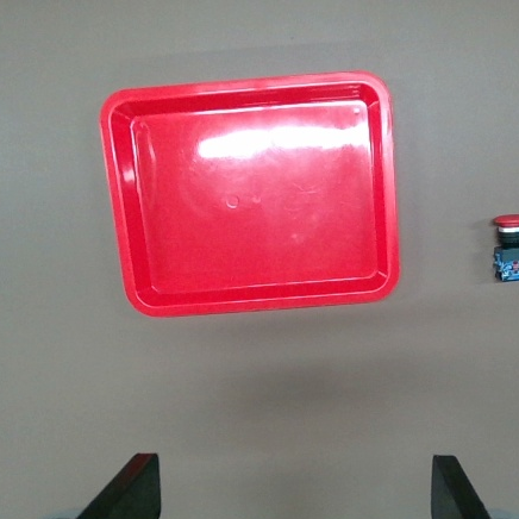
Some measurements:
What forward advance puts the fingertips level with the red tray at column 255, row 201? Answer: 41.0 centimetres
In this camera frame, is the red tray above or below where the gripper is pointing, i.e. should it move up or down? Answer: Up
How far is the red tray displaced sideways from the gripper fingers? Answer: Left 7.7 centimetres
